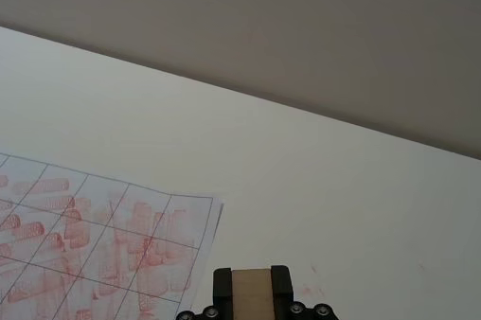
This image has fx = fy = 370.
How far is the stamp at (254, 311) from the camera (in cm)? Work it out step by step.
Physical span: about 1.6 cm
Edge pixels: (233, 313), (274, 311)
Apparent span = sqrt((274 - 233)^2 + (313 - 311)^2) = 41 px
Distance from the camera = focal length * physical span / apparent span = 370 * 1.6 / 41 = 14.4 cm
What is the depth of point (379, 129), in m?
0.34
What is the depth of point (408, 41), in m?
0.28
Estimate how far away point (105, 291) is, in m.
0.22
